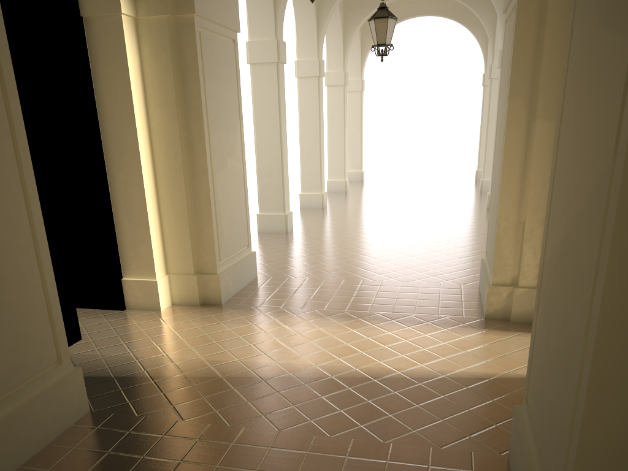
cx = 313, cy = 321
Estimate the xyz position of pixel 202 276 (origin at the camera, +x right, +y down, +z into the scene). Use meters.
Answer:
(-1.53, -0.62, 7.40)

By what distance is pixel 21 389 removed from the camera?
4016mm

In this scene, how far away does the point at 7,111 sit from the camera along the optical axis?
12.4 ft

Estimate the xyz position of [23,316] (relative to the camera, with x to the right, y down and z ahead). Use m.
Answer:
(-2.16, -0.03, 3.99)

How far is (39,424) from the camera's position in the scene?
13.6ft

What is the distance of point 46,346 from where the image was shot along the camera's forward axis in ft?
13.9

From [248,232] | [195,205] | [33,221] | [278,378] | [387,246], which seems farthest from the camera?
[387,246]

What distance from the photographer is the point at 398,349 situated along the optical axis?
19.2 feet

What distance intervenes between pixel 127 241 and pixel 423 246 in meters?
5.83

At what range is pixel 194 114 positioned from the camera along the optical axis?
6.71 metres

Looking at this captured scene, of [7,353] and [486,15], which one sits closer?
[7,353]

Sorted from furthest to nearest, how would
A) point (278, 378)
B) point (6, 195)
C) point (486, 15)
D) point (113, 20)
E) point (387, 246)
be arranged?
point (486, 15), point (387, 246), point (113, 20), point (278, 378), point (6, 195)

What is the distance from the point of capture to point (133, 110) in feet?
21.2

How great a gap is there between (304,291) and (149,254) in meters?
2.26

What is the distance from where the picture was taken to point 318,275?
28.8 ft

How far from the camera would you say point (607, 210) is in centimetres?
207

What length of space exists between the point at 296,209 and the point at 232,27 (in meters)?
8.53

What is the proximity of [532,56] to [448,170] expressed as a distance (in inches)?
883

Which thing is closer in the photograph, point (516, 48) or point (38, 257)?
point (38, 257)

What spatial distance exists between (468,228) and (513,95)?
21.7 ft

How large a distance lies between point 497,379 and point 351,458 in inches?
75.1

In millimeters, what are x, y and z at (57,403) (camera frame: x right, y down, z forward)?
(-2067, 666, 4325)

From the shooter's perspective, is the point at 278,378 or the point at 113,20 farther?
the point at 113,20
